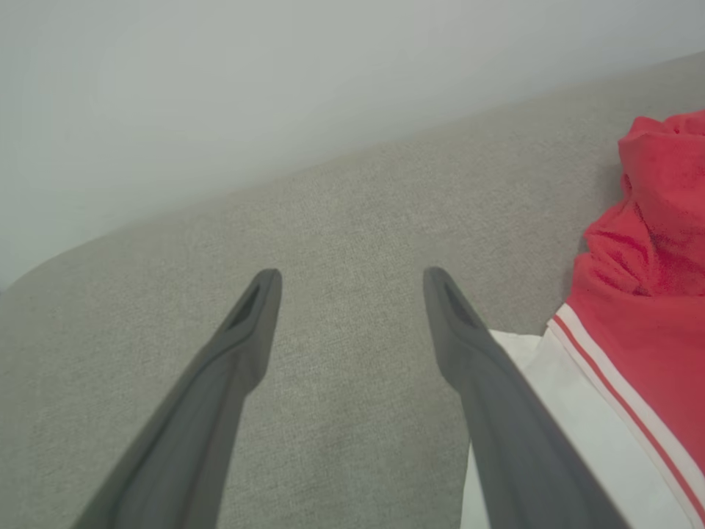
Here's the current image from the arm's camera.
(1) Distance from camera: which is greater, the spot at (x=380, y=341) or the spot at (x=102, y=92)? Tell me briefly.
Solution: It would be the spot at (x=102, y=92).
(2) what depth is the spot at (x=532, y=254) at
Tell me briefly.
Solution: Around 274 mm.
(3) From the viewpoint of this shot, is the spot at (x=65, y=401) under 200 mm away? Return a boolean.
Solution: false
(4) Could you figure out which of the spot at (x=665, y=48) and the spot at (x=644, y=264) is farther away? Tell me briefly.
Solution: The farther one is the spot at (x=665, y=48).
